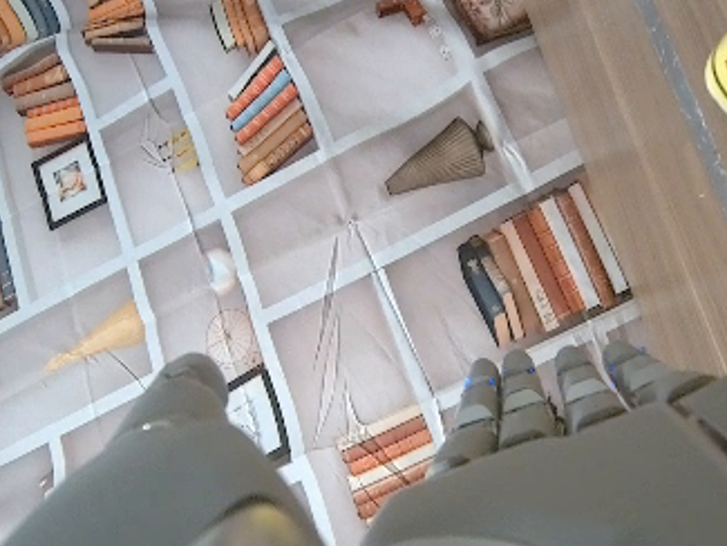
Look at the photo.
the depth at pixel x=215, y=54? 744 millimeters, roughly.
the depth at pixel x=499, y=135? 575 millimeters, roughly.
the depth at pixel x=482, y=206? 566 millimeters, roughly.
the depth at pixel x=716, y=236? 278 millimeters, roughly.
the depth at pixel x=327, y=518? 538 millimeters, roughly.
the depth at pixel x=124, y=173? 749 millimeters, roughly.
